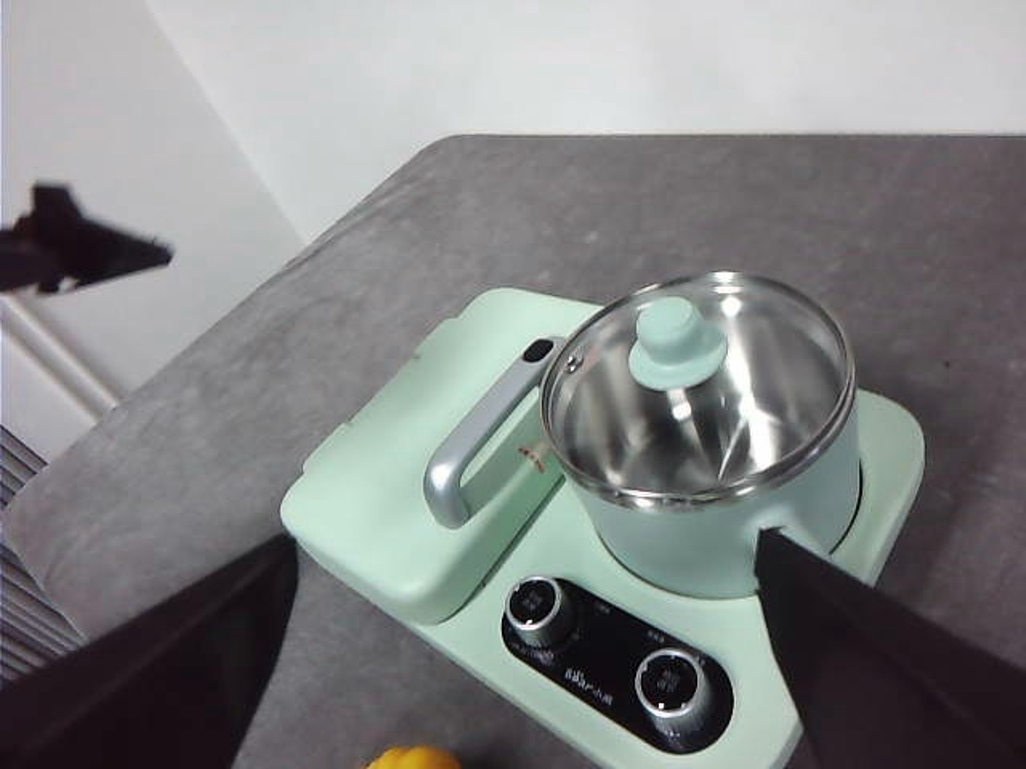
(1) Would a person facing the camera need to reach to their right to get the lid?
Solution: no
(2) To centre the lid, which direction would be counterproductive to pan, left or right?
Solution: left
